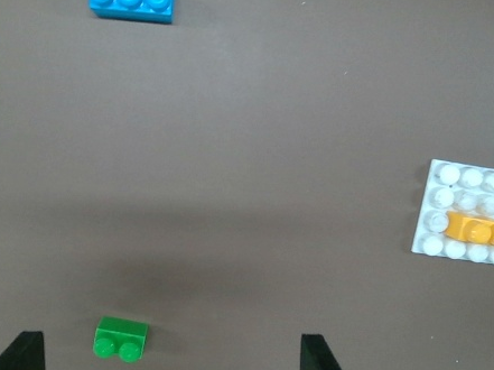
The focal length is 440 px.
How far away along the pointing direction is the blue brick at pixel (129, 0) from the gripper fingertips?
331 millimeters more.
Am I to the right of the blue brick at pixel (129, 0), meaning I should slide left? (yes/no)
yes
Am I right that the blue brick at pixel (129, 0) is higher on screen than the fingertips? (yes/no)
Yes.
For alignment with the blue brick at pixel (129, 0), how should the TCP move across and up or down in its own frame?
Move 70 millimeters to the left and 229 millimeters up.
